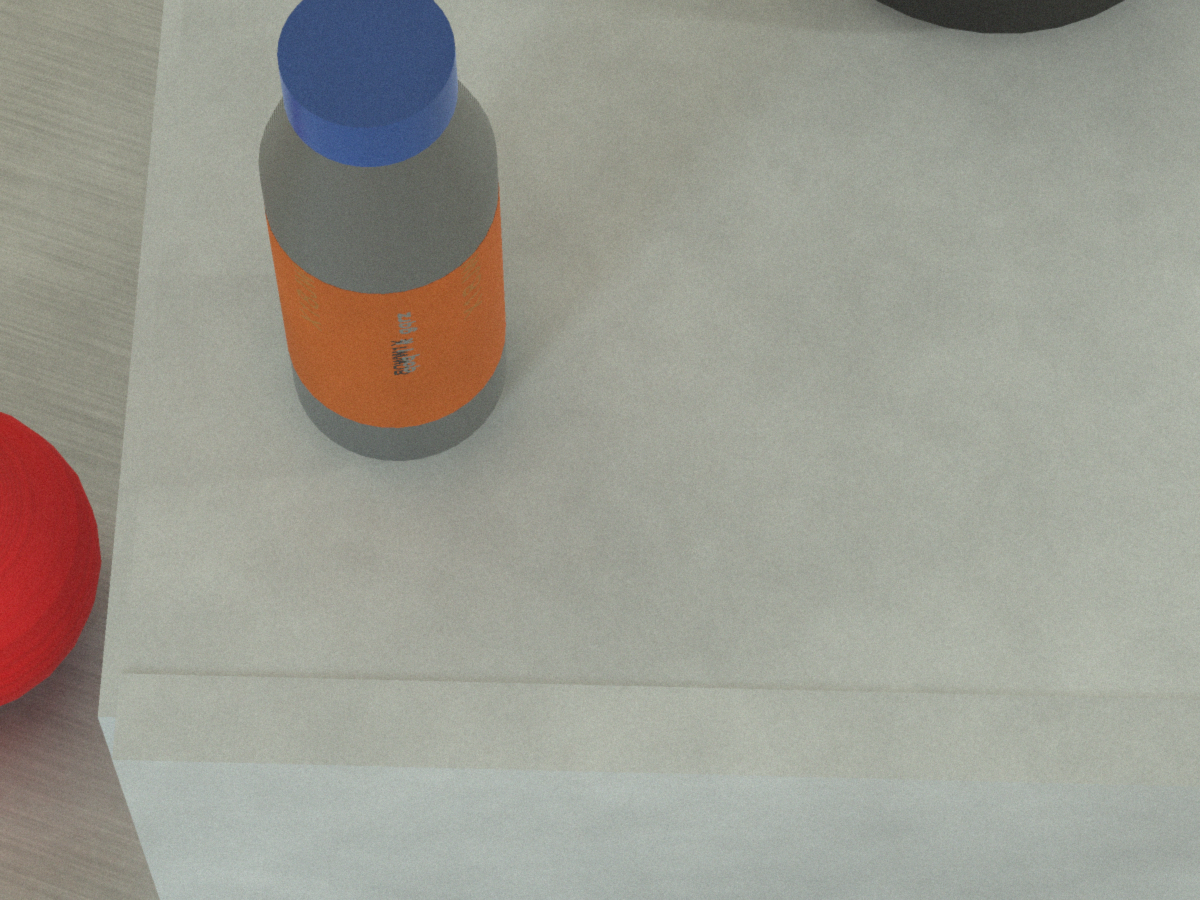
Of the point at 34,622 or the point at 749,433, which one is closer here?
the point at 749,433

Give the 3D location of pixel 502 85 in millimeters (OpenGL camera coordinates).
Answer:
(-20, 75, -735)

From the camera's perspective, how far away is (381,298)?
637 millimetres

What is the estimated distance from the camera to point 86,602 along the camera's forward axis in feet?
2.912

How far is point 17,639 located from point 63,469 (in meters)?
0.046

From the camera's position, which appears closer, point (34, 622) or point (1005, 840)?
point (1005, 840)

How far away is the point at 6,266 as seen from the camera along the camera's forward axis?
97.1cm

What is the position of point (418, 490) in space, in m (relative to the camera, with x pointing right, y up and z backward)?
(-0.035, -0.008, -0.695)

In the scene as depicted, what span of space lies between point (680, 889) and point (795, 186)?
145mm

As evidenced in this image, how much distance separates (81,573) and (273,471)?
0.196 meters

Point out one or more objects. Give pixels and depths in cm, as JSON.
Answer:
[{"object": "bottle", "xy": [385, 228], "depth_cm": 62.0}]

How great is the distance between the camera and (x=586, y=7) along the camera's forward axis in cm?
74.3

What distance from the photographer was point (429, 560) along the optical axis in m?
0.689

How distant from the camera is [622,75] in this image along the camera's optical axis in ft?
2.415

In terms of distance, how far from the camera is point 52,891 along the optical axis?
89.4 cm

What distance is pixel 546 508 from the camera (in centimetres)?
69.4

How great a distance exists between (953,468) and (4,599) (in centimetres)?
27.0
